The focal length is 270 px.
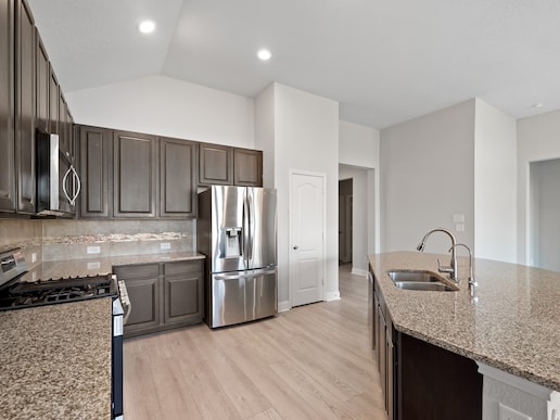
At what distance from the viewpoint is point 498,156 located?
456 cm

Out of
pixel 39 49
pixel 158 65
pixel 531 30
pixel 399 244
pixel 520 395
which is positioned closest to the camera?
pixel 520 395

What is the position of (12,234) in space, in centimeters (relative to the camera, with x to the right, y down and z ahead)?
(-201, 19, 220)

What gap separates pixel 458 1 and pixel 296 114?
223 cm

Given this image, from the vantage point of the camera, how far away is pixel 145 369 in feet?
7.94

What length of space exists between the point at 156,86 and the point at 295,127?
1.95m

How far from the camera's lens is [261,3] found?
2499mm

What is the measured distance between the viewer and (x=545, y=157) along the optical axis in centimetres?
460

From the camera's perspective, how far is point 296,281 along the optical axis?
4048 millimetres

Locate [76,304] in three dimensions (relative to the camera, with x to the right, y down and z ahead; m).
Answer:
(-1.09, 0.51, 1.54)

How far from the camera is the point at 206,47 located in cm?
318

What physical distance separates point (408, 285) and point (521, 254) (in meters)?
4.43

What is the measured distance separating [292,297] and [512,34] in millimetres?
4031

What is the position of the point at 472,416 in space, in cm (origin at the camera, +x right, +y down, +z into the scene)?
(78, 83, 105)

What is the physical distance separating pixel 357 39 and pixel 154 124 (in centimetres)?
272

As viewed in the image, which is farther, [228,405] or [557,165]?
[557,165]

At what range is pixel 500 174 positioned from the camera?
4.59 m

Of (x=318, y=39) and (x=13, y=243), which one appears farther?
(x=318, y=39)

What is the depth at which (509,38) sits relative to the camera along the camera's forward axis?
284cm

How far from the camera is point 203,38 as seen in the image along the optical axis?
3.03 meters

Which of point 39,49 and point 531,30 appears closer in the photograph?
point 39,49

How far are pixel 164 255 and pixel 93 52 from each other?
219cm

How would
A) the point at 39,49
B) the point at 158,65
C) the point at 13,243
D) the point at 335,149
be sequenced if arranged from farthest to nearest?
the point at 335,149 > the point at 158,65 > the point at 13,243 > the point at 39,49
